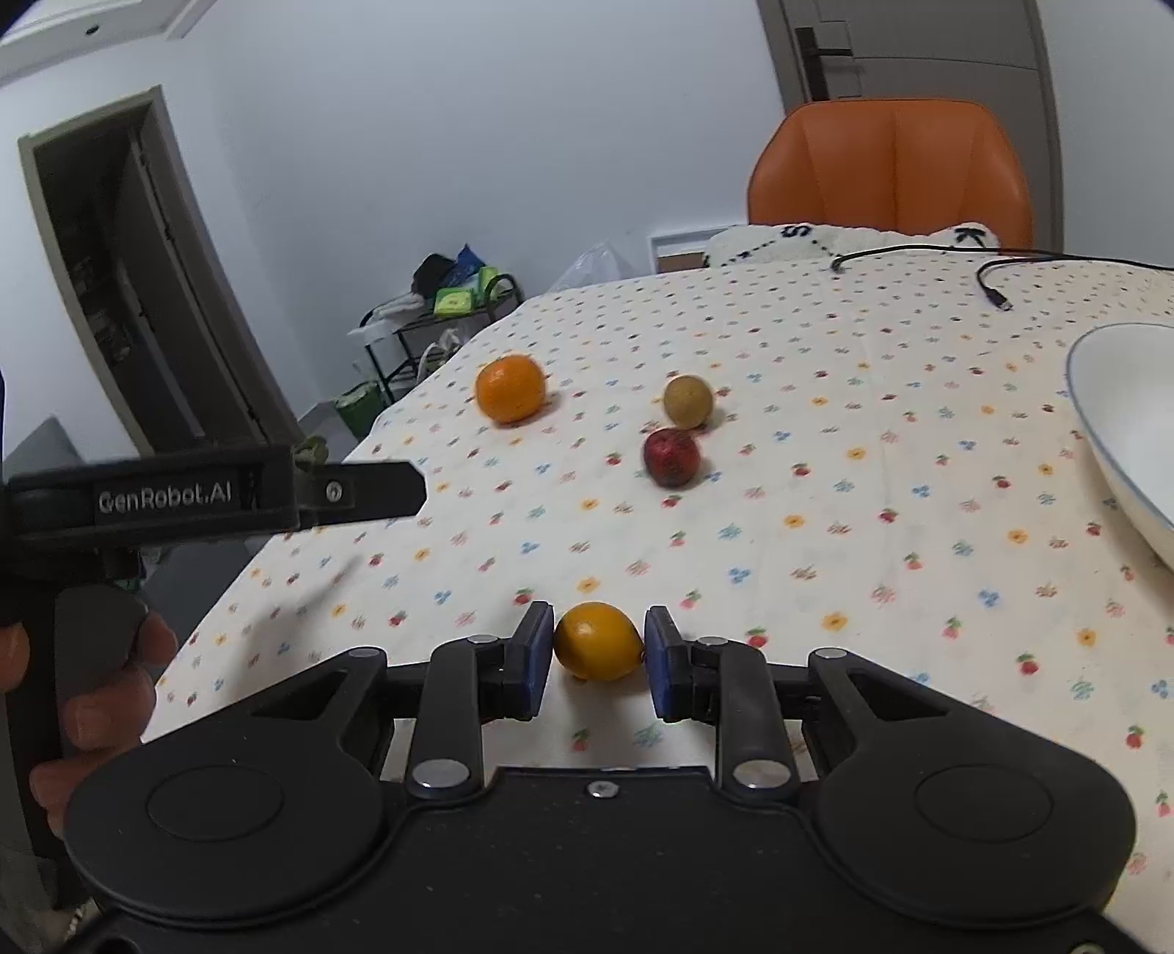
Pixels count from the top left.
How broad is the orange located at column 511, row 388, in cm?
4.4 centimetres

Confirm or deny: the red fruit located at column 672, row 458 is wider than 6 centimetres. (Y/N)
N

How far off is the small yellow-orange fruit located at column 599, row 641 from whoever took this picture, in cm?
13.3 centimetres

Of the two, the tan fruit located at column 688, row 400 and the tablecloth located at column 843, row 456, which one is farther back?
the tan fruit

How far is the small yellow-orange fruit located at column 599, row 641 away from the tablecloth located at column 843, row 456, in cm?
14.4 centimetres

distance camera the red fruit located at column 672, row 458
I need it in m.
0.226 metres

